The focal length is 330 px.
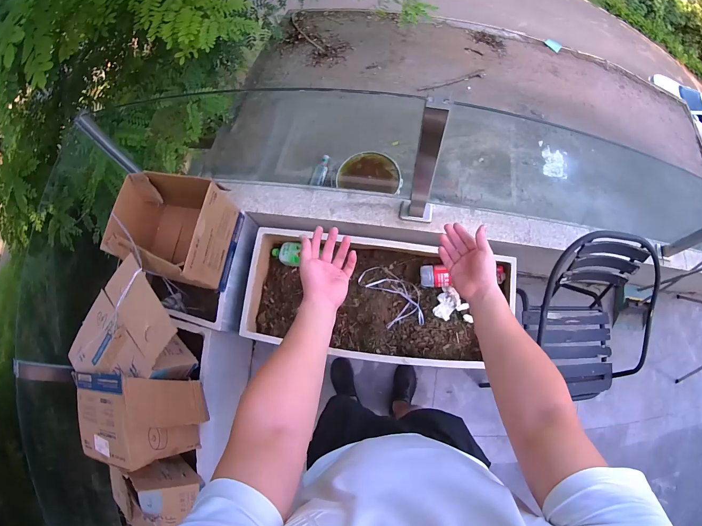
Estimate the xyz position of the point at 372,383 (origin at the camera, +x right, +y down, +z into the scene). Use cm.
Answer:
(8.7, 56.8, 147.1)

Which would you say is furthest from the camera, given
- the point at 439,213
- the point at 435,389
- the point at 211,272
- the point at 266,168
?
the point at 266,168

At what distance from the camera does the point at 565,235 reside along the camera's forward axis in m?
1.10

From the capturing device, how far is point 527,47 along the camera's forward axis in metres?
2.05

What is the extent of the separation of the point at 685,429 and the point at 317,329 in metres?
2.38

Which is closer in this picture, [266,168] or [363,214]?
[363,214]

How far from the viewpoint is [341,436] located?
2.077 ft

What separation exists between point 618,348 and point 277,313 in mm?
1822

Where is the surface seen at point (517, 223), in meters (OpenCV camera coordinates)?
(0.631, -0.150, 1.123)

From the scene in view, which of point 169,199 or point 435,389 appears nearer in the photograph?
point 169,199

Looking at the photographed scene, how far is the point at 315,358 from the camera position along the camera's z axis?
475 millimetres

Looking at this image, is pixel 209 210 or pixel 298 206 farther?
pixel 298 206

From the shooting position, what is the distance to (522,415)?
13.38 inches

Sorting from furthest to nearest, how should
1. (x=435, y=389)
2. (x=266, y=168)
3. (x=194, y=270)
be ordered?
(x=266, y=168)
(x=435, y=389)
(x=194, y=270)

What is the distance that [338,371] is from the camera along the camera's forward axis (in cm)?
145.4

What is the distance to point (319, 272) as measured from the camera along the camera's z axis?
0.59 meters

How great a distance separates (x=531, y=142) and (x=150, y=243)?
2258mm

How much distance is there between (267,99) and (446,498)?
2034 mm

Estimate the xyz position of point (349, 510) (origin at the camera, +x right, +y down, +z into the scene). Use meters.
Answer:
(-0.017, 0.257, 0.269)

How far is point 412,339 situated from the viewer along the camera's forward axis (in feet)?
4.01

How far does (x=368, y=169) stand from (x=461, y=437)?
116.5cm

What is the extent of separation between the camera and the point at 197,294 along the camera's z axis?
122.9 cm

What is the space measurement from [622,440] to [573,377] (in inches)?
35.89
